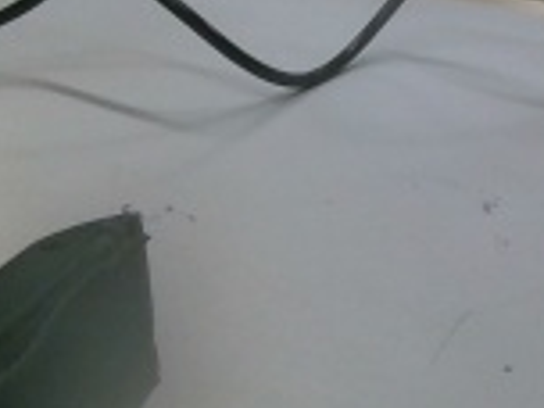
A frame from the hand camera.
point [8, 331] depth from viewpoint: 72 mm
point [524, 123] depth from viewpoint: 336 mm
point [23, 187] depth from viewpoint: 326 mm
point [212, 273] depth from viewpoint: 262 mm
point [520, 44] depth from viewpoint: 423 mm
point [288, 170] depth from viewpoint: 319 mm
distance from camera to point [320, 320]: 234 mm
